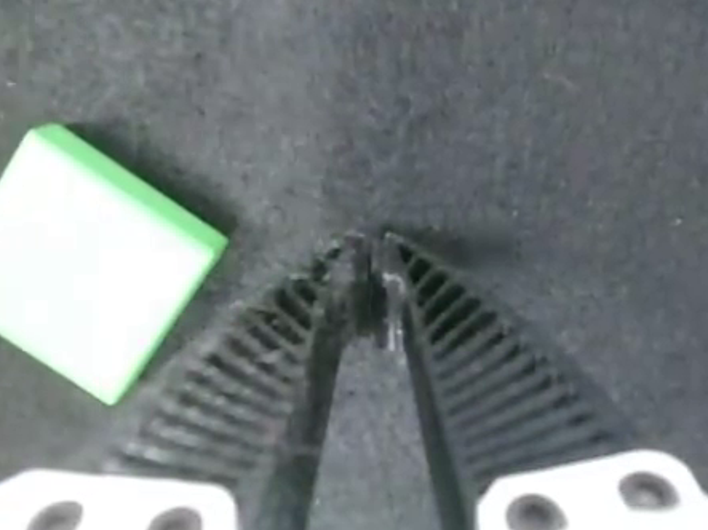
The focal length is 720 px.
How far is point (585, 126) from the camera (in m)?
0.118
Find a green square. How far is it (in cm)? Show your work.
Location: (82, 261)
Opposite edges: (20, 347), (135, 178)
Apparent size = sqrt((135 - 20)^2 + (347 - 178)^2) = 204 px
Physical size: about 3.6 cm
Depth = focal length * physical size / apparent size = 720 * 3.6 / 204 = 12.7 cm
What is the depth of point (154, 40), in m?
0.120
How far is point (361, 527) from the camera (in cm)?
13.5
